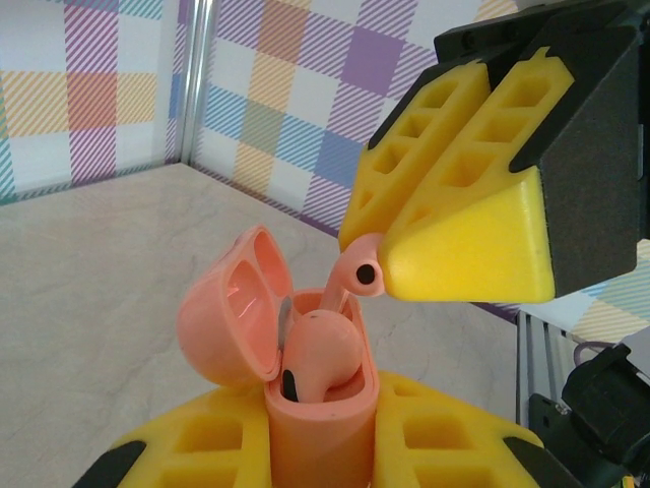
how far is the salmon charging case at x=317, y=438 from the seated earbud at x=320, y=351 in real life 0.6 inches
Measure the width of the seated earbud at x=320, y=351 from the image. 0.6 inches
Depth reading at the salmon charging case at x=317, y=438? 2.5 inches
